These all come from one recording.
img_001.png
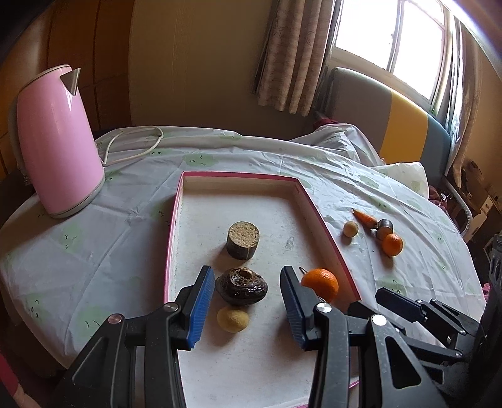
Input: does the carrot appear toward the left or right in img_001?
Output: right
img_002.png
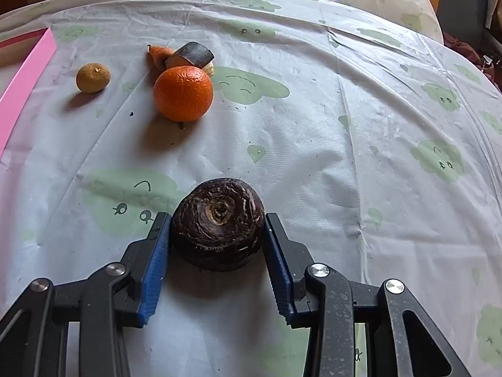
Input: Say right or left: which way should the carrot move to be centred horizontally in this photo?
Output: right
